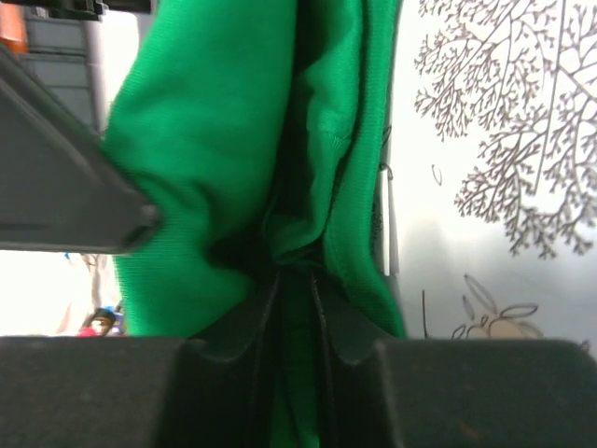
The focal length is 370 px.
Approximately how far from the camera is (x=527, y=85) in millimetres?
68

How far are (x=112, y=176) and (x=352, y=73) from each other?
6.8cm

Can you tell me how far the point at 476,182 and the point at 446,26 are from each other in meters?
0.036

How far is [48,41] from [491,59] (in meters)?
2.701

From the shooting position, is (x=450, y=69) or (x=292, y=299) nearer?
(x=450, y=69)

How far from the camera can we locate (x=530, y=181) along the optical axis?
70 millimetres

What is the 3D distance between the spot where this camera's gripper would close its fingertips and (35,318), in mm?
1185

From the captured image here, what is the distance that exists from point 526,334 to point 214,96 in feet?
0.291

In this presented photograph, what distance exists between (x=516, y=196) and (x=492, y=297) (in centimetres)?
2.3

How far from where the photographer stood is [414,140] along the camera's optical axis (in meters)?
0.095

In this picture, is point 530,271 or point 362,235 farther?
point 362,235

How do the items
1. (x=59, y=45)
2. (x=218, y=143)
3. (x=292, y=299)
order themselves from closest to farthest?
(x=218, y=143)
(x=292, y=299)
(x=59, y=45)

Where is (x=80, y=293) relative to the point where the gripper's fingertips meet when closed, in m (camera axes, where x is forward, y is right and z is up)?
(0.900, -0.629, -0.170)

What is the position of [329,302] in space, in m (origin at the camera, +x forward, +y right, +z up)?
(0.105, 0.009, -0.021)

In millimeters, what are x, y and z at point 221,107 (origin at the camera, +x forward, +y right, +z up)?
(93, -20, 31)

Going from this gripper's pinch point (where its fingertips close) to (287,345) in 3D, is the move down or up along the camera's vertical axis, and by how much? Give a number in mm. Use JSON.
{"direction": "down", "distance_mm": 22}

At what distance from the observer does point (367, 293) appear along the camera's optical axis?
0.111 m

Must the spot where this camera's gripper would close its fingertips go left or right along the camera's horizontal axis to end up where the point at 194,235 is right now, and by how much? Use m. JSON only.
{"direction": "left", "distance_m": 0.024}

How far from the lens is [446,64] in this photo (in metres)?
0.083

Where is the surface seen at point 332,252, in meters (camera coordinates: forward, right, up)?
(0.116, 0.011, -0.008)

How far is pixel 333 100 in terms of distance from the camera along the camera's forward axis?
107 mm

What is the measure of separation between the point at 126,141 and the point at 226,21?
1.49 inches

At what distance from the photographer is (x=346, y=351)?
0.068m

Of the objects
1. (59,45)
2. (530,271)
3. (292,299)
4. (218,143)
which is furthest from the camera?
(59,45)

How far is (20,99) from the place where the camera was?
0.074 m

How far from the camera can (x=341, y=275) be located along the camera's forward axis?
115 millimetres
